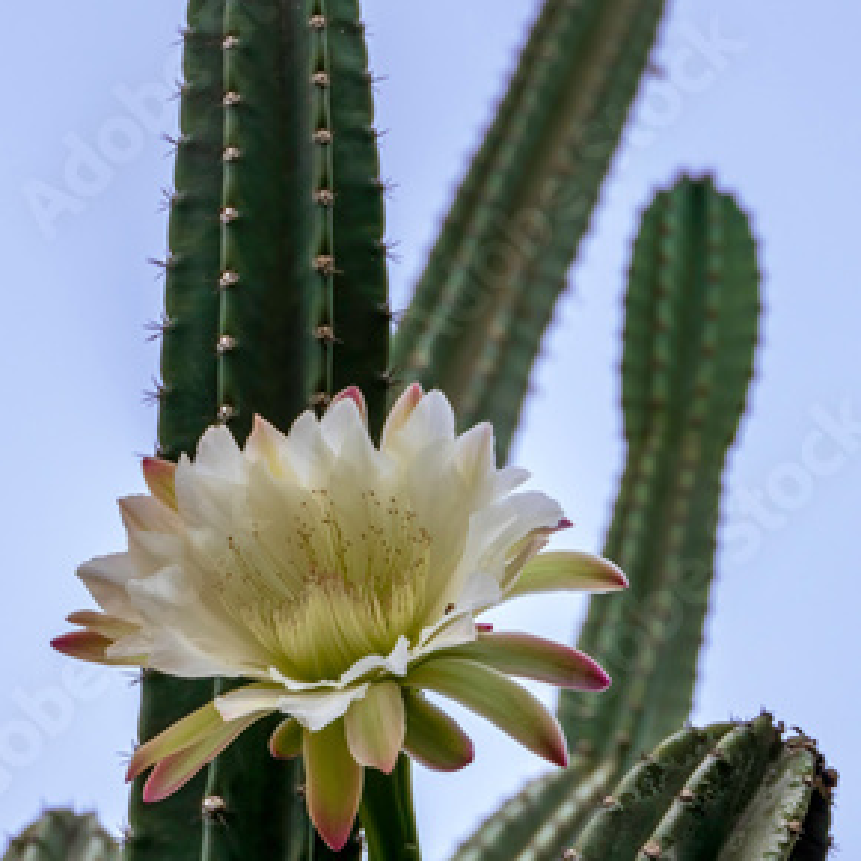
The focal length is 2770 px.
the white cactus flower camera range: 70.7 centimeters
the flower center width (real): 5.5 centimeters
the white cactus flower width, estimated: 14.1 centimeters
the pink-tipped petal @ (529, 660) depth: 70.3 centimeters
